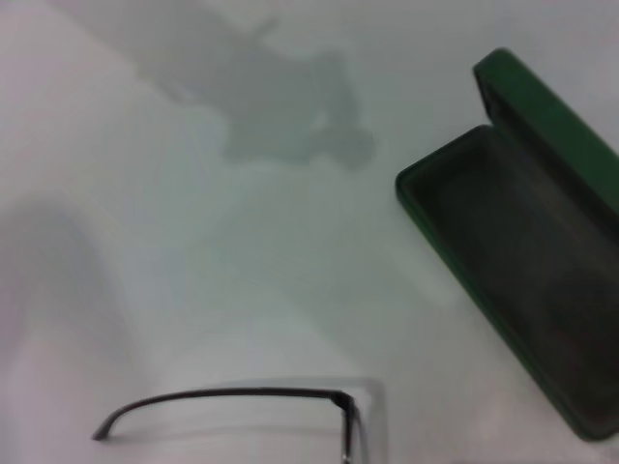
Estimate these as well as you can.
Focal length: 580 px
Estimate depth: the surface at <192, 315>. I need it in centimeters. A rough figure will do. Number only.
32
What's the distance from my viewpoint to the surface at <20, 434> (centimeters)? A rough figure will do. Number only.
32
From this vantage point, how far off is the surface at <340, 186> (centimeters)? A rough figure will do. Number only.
35
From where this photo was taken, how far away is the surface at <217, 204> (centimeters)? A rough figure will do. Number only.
35
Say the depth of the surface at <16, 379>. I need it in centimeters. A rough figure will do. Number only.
33
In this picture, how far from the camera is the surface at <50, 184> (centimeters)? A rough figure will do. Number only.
38
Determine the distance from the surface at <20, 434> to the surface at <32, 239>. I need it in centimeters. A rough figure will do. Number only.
11
